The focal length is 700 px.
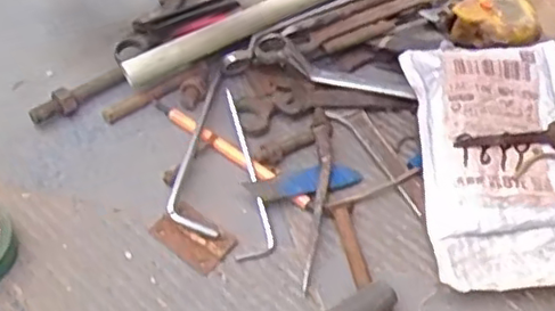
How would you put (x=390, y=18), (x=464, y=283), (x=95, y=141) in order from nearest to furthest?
(x=464, y=283) < (x=95, y=141) < (x=390, y=18)

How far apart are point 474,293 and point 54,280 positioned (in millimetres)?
264

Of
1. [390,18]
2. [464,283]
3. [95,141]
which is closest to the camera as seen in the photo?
[464,283]

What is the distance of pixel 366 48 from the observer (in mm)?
566

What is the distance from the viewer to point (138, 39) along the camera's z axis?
0.540m

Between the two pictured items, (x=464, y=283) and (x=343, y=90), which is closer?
(x=464, y=283)

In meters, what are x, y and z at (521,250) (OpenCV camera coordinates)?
(0.159, 0.062, 0.454)

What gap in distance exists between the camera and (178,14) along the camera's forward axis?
0.569m

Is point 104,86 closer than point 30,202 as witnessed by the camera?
No

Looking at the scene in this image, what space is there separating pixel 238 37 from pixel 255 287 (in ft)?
0.668

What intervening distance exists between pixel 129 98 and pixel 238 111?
0.081 metres

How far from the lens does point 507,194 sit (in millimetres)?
466

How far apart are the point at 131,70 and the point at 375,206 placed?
0.649 feet

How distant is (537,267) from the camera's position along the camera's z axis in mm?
444

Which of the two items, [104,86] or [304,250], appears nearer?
[304,250]

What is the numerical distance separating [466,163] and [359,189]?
75 mm

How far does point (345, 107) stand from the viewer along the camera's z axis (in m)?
0.532

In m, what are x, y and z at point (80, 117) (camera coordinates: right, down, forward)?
(-0.143, -0.027, 0.512)

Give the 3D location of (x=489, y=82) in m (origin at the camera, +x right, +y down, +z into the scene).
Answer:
(0.149, -0.051, 0.494)

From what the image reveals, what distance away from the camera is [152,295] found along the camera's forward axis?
0.433m

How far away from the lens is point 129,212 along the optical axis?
0.467 m

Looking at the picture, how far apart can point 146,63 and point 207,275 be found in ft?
0.534

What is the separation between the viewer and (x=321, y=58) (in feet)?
1.821
